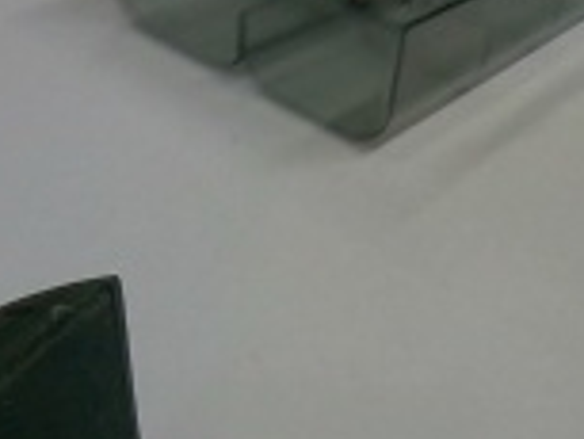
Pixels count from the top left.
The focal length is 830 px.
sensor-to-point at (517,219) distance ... 24.8 centimetres
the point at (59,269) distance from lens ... 21.9 centimetres
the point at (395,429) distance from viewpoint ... 18.3 centimetres
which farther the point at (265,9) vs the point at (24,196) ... the point at (265,9)
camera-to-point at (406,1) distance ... 24.9 centimetres
